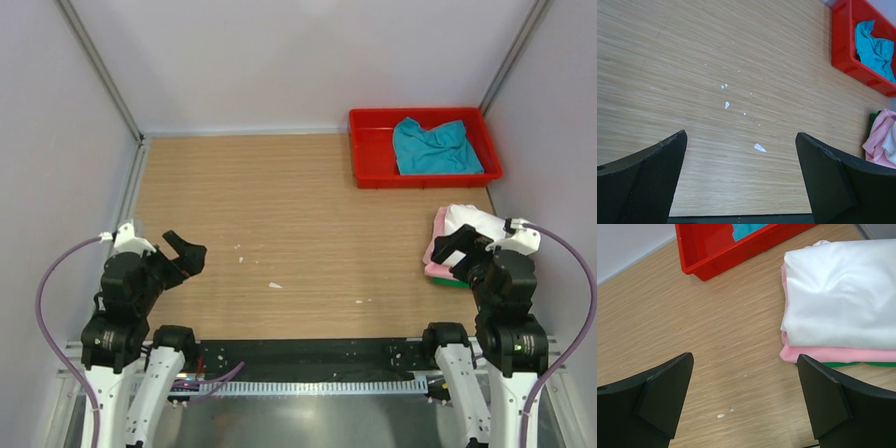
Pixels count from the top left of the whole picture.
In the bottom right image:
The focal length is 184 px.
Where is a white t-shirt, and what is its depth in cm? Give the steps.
Pixel: (840, 284)
Opposite edges: (837, 241), (837, 361)
Span in the image = 361 − 241 = 120 px
Real span ≈ 20.0 cm
Depth = focal length × real span / span in the image = 184 × 20.0 / 120 = 30.7 cm
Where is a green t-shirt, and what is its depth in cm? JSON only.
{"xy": [877, 363], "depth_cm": 29.0}
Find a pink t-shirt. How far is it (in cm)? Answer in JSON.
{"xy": [830, 353], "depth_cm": 28.8}
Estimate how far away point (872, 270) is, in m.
0.288
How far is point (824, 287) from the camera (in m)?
0.305
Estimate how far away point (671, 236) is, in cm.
65.9
